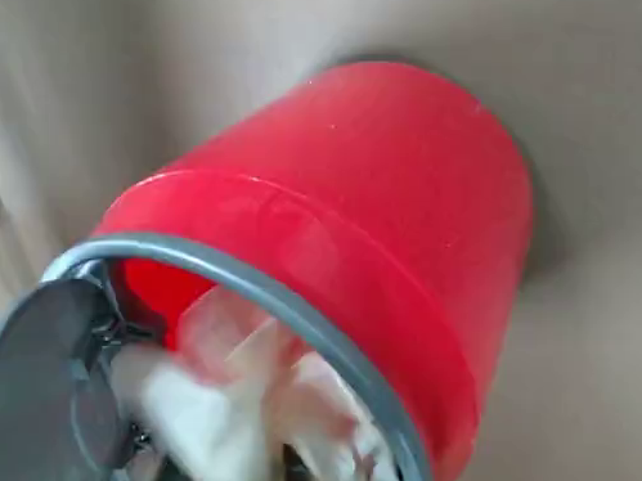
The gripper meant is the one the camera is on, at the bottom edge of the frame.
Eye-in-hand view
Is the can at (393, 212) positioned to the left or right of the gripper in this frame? Right
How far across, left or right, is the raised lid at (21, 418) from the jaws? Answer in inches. Left by 2.5 in
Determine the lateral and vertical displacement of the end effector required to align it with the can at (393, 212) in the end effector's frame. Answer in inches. Right by 2.0 in / up by 3.1 in
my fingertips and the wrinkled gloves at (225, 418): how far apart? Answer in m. 0.017 m
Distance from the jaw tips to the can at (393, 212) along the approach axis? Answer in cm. 1.6 cm
